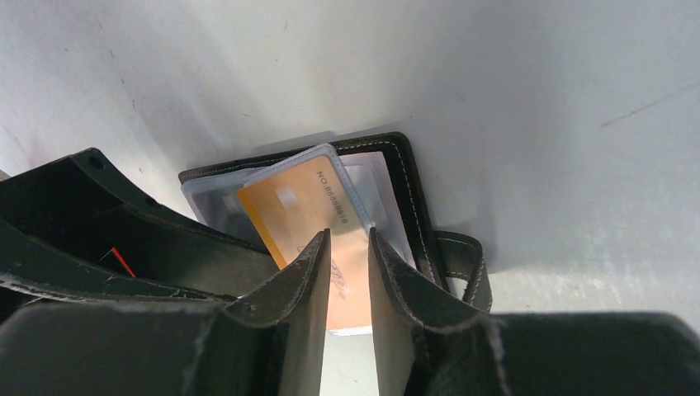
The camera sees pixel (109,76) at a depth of 8.5 inches.
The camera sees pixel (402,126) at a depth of 4.9 inches.
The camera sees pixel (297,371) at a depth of 2.5 inches.
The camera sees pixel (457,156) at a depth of 4.6 inches.
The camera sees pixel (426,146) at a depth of 4.8 inches.
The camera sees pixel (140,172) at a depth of 10.2 inches.
